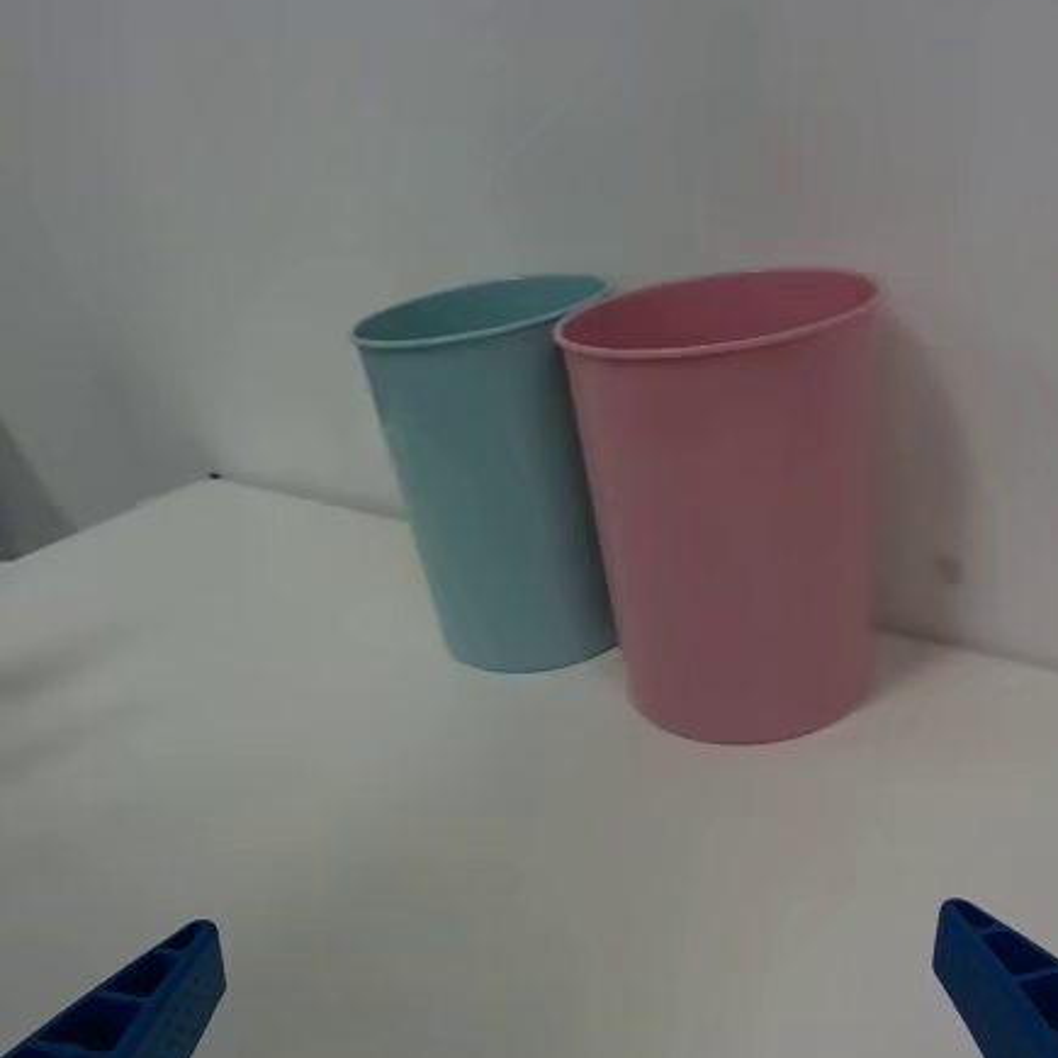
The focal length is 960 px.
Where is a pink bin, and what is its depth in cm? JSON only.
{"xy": [743, 519], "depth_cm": 45.6}
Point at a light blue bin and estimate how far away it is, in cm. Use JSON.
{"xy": [499, 480], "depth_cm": 56.5}
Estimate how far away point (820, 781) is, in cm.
49.5
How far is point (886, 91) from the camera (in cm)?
45.5
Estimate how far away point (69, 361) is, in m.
1.251
